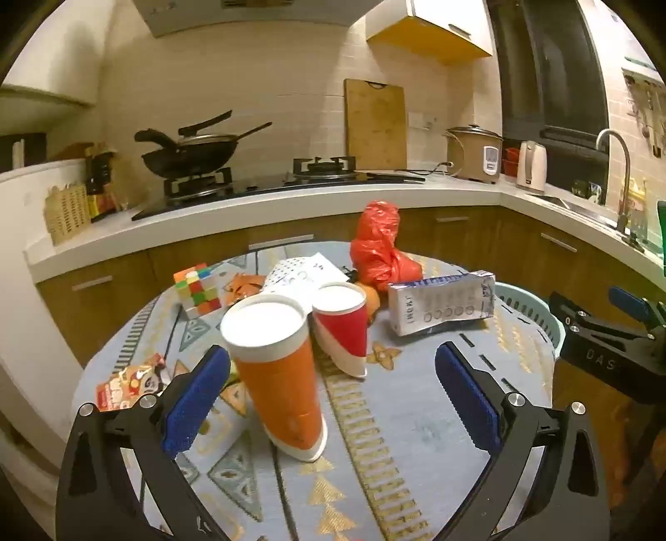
More than 39 inches between the camera and the point at (325, 189)? Yes or no? No.
Which is closer to the camera if you compare the point at (453, 102) and the point at (208, 288)? The point at (208, 288).
From where this photo was taken, how far away is the point at (351, 105)? 37.5 inches.
Estimate how far from the lens the point at (346, 187) is. 22.9 inches.
Roughly how much farther back than the point at (141, 269) is the point at (487, 206)? 11.4 inches.
Estimate, in the real 3D scene, the distance from the point at (351, 105) to the point at (141, 269). 40.4 inches.
Work out how far the point at (346, 187) is from the point at (208, 288). 15.6 inches.
